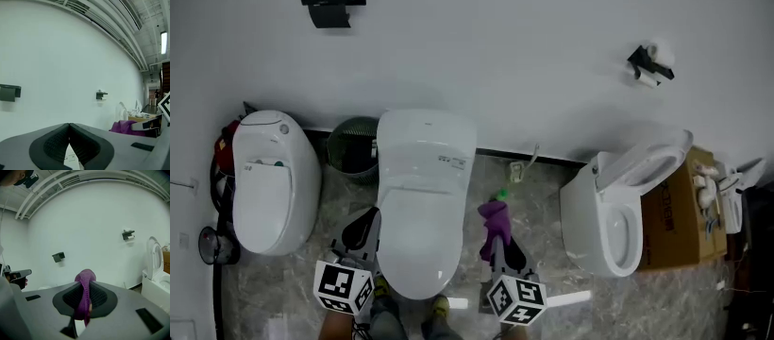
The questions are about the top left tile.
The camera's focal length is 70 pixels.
The white wall near column 58, row 55 appears at a camera distance of 77.8 centimetres.
The camera is separated from the purple cloth near column 124, row 126 by 23.1 centimetres.
The camera's distance to the point at column 16, row 64 comes out to 46.8 centimetres.
Taking the point at column 49, row 55 as the reference, the point at column 124, row 73 is farther away by 133.2 centimetres.
Looking through the camera, the point at column 7, row 126 is about 33.7 centimetres away.
Looking at the point at column 111, row 95 and the point at column 65, row 86, the one further back is the point at column 111, row 95.
A straight line from the white wall near column 58, row 55 to the purple cloth near column 124, row 126 would be 87.6 centimetres long.
